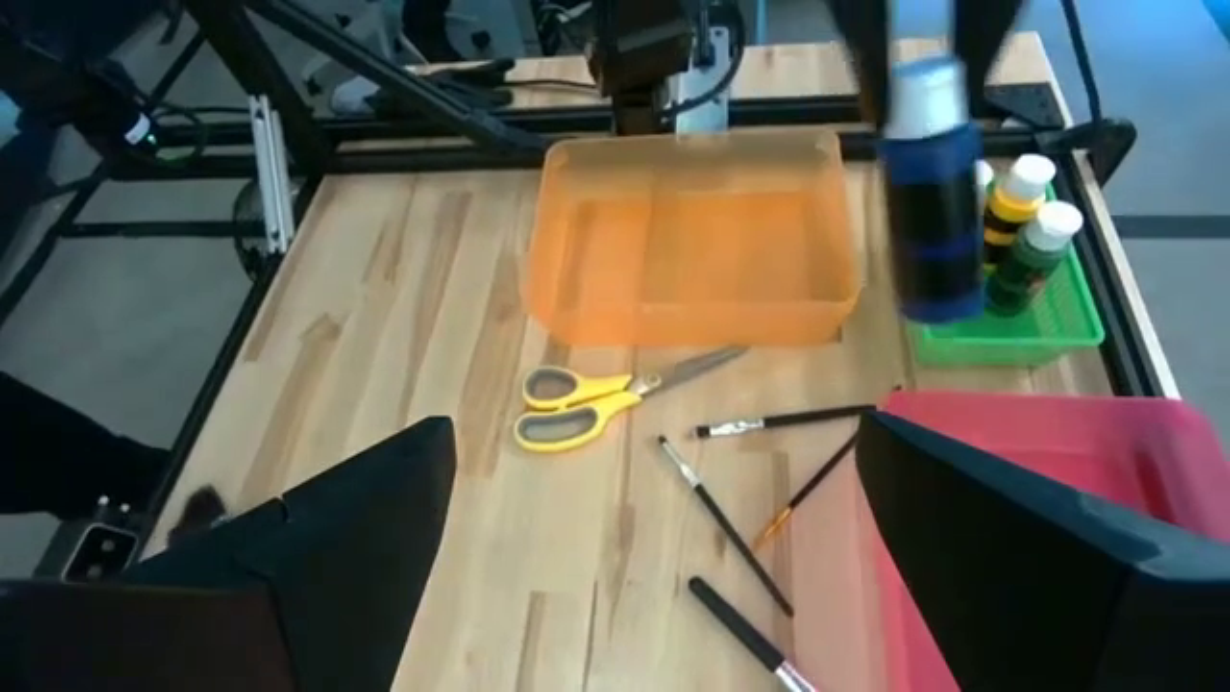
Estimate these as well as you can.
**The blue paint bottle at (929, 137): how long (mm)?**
approximately 100 millimeters

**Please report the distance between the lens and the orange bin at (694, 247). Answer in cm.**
approximately 57 centimeters

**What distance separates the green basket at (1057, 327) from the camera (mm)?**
approximately 452 millimeters

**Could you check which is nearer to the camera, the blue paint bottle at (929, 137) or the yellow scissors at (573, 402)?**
the blue paint bottle

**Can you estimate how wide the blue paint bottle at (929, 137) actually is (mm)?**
approximately 31 millimeters

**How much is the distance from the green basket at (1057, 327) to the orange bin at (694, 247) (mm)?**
approximately 286 millimeters

